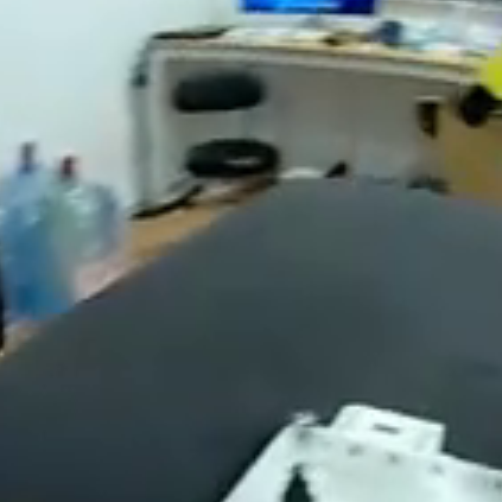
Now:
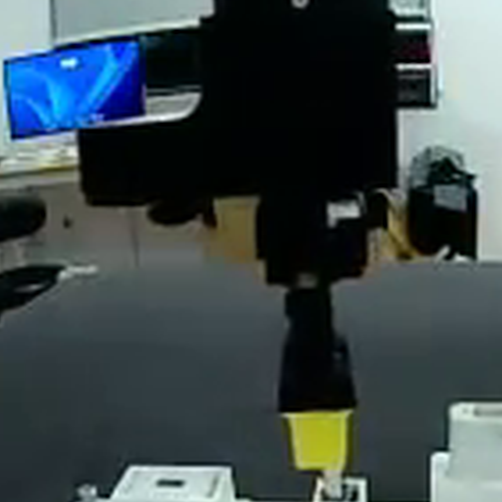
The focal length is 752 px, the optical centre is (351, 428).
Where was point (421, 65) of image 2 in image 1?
out of view
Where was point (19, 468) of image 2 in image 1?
[238, 376]
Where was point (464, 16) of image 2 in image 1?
out of view
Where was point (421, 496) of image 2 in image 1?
out of view
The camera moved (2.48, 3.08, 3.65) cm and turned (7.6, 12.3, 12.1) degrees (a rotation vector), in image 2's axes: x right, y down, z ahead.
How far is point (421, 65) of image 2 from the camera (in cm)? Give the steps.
Match in image 1: out of view, so can't triangulate
Estimated depth ≈ 271.4 cm
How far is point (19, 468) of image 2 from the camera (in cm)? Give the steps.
Match in image 1: (238, 376)
Lens distortion: too large to triangulate
Estimated depth ≈ 40.6 cm
